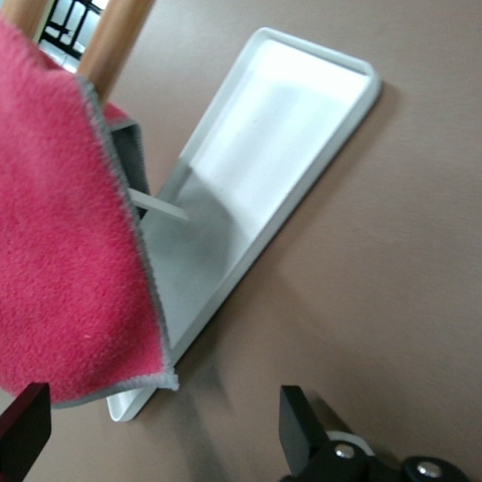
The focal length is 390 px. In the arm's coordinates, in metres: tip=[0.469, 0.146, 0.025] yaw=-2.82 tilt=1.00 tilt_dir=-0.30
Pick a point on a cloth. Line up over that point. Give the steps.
Cloth: at (17, 251)
Where the gripper would land: (228, 394)
Gap right in the picture ≈ -0.015 m
Gap up in the picture ≈ 0.053 m
Picture right, in the arm's axes = (cos(yaw), sin(yaw)) = (cos(-2.82), sin(-2.82)) = (-0.949, -0.316)
Picture up, in the arm's axes = (-sin(yaw), cos(yaw)) = (0.316, -0.949)
Move = gap right × picture right + gap up × picture up = -0.015 × (-0.949, -0.316) + 0.053 × (0.316, -0.949) = (0.031, -0.046) m
Target = tip + move = (0.469, 0.146) + (0.031, -0.046) = (0.500, 0.100) m
Distance to move = √(0.031² + (-0.046)²) = 0.055 m
Lined up already (within 0.02 m)? 0.055 ≥ 0.02, so no
